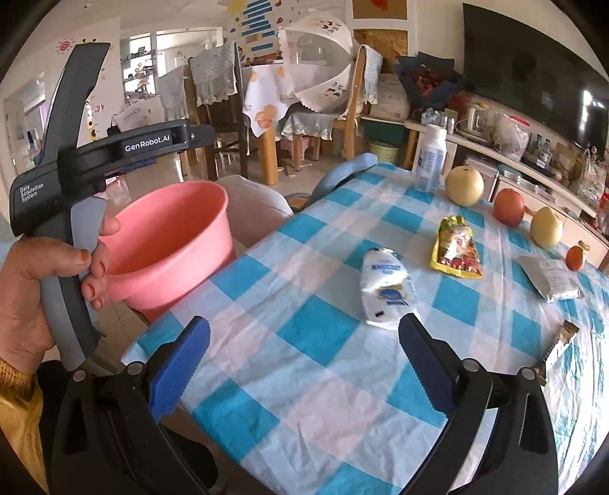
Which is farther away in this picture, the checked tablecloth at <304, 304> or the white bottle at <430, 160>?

The white bottle

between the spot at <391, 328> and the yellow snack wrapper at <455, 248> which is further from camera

The yellow snack wrapper at <455, 248>

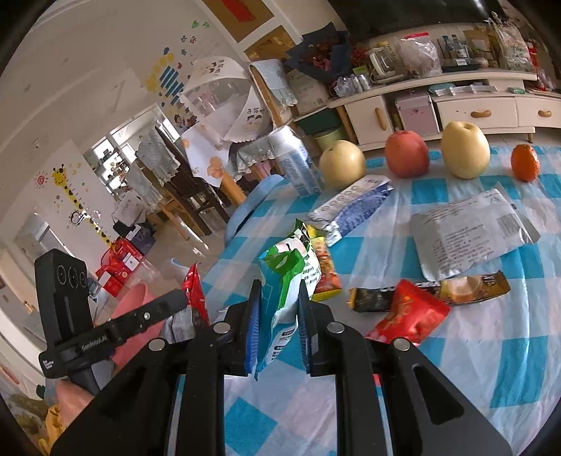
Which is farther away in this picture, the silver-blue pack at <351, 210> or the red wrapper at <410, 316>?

The silver-blue pack

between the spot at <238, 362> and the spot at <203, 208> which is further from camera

The spot at <203, 208>

